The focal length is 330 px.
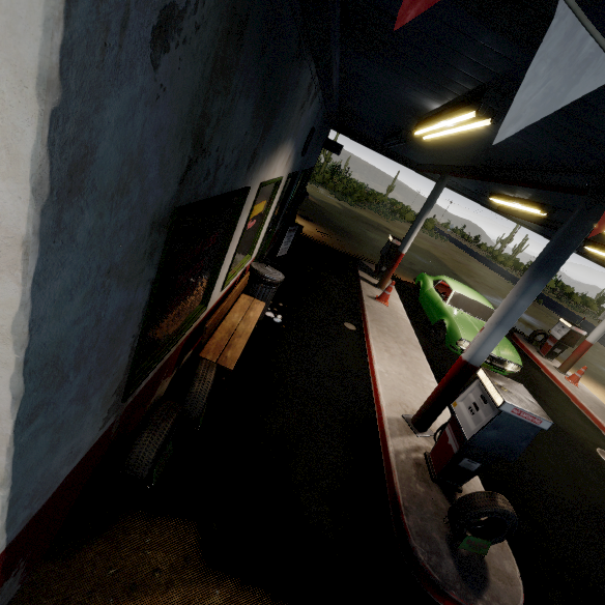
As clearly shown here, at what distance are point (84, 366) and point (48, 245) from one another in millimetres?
855

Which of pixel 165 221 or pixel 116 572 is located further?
pixel 116 572

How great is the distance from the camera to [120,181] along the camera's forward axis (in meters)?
1.32

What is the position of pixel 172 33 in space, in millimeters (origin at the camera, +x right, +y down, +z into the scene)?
(-476, -988, 1218)

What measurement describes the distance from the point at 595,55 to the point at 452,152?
708cm

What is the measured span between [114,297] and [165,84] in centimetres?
101

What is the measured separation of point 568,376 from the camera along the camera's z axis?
11517 millimetres

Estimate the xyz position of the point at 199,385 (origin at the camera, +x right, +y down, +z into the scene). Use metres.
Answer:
(-1.07, 0.86, 3.46)

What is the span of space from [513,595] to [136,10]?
17.4 ft

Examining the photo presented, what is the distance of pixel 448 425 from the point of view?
176 inches

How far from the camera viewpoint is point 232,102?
2.06 meters

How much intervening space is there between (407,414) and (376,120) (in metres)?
6.68

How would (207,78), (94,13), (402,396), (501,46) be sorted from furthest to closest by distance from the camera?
(402,396)
(501,46)
(207,78)
(94,13)

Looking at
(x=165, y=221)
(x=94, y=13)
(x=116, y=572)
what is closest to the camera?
(x=94, y=13)

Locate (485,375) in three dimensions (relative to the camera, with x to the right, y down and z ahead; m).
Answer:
(2.27, 0.90, 4.08)

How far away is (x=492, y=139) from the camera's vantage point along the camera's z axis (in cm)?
467

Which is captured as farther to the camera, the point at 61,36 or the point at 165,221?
the point at 165,221

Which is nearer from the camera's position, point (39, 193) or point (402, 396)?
point (39, 193)

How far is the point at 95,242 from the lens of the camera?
1336 mm

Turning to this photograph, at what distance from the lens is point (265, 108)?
2.83m

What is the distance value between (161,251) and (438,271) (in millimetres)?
20620

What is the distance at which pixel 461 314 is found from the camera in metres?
9.27

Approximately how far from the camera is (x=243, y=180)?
126 inches
